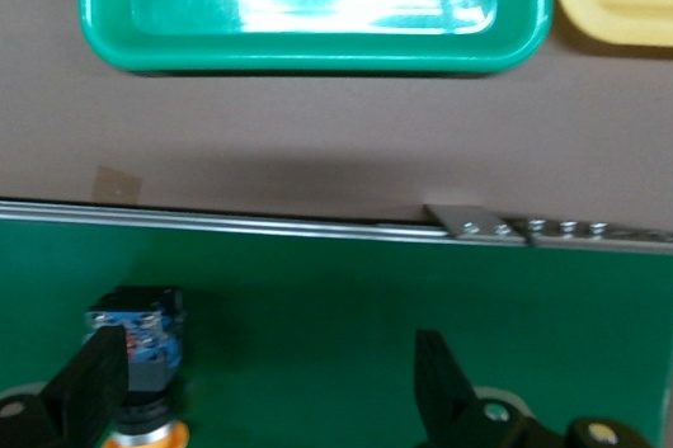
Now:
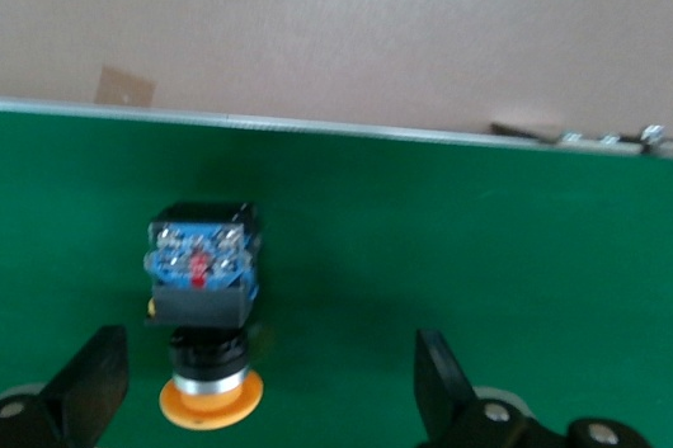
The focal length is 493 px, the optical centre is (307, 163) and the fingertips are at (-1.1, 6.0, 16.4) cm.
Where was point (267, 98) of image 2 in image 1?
[234, 188]
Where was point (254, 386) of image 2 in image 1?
[181, 435]
